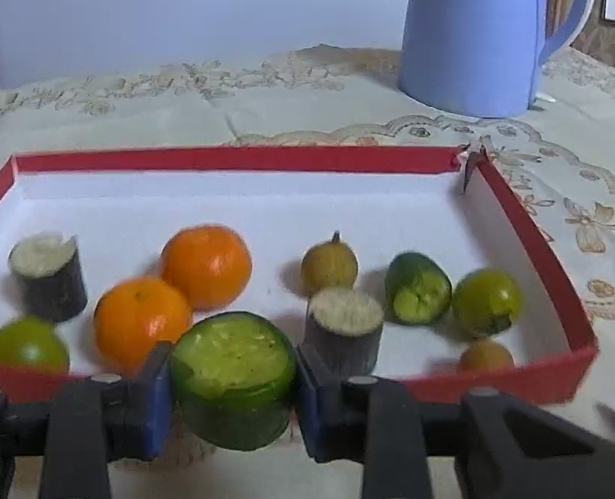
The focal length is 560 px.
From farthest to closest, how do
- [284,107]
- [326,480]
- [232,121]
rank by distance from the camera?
[284,107] → [232,121] → [326,480]

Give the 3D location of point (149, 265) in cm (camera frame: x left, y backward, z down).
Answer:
(8.6, -29.7, 0.9)

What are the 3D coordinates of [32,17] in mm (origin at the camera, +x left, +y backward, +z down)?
(599, -1048, -514)

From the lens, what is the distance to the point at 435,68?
52.2cm

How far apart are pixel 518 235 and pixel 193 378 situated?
0.230 metres

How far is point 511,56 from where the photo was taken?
505 millimetres

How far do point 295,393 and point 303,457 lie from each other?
0.282 feet

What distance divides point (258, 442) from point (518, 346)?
6.60 inches

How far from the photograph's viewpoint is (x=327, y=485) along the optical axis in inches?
7.81

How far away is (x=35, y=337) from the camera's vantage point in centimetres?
20.7

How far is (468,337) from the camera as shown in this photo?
0.872 feet

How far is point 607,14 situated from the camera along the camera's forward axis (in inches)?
34.53

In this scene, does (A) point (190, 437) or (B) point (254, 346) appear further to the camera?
(A) point (190, 437)

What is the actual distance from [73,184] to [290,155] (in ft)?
0.474

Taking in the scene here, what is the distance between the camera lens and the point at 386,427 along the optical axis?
86 millimetres

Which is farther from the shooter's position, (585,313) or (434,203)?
(434,203)

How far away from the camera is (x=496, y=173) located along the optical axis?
0.334m
